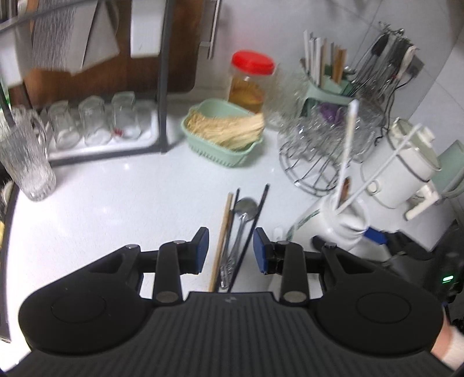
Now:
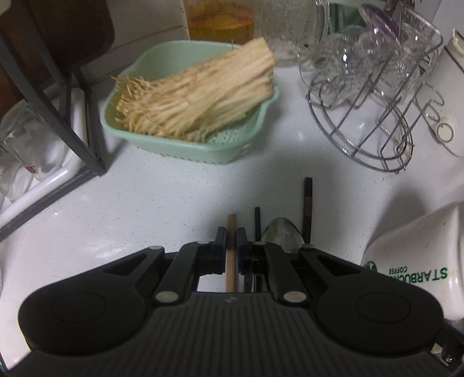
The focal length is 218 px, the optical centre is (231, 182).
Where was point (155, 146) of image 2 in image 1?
[203, 146]
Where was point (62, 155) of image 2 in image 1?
[139, 134]
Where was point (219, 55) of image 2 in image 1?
[241, 116]
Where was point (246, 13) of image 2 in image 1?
[260, 96]
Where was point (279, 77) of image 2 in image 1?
[265, 134]
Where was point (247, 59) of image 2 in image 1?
[252, 122]
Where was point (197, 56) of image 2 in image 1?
[229, 112]
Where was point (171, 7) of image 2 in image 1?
[221, 76]
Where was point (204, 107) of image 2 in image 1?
[228, 137]
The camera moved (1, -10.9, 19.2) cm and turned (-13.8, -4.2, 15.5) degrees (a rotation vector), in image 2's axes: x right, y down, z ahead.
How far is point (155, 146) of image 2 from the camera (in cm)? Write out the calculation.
Match in image 1: (203, 146)
Lens distortion: small
With the camera's turn undone = (203, 146) rotated by (13.8, 4.2, -15.5) degrees = (201, 97)
Disparity in y = 97 − 146 = -49 px
Pixels from centre = 97 − 182 = -85 px
Depth = (focal length × move down − pixels from centre × move ahead) / disparity = (218 × (-10.9) − (-85) × 19.2) / (-49) = (-2376.2 − (-1632)) / (-49) = -744.2 / (-49) = 15.2 cm
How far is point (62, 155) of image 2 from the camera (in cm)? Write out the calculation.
Match in image 1: (139, 134)
Lens distortion: too large to triangulate
Estimated depth ≈ 19.6 cm
